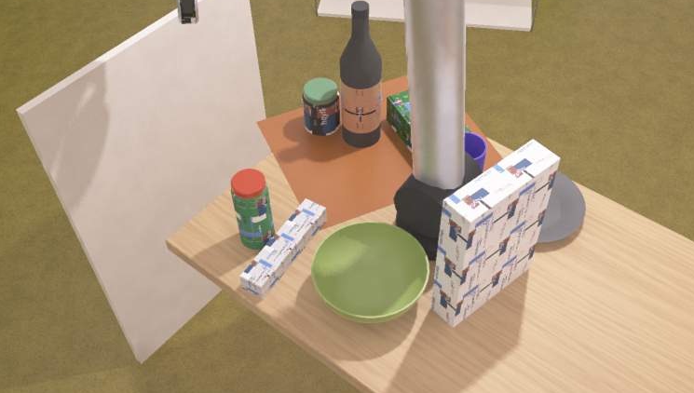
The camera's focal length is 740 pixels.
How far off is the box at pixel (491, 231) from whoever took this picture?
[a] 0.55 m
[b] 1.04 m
b
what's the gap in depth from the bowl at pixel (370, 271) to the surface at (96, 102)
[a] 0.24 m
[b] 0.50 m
a
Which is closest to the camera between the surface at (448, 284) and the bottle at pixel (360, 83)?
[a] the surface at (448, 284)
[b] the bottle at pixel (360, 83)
a
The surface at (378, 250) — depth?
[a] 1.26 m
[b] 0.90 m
a
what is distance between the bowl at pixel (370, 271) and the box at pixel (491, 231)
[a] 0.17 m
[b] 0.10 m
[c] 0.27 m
c
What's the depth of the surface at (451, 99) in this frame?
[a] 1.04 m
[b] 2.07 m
a
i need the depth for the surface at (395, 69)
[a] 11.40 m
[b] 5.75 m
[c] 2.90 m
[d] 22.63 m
c
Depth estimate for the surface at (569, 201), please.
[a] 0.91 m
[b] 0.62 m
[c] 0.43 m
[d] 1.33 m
d
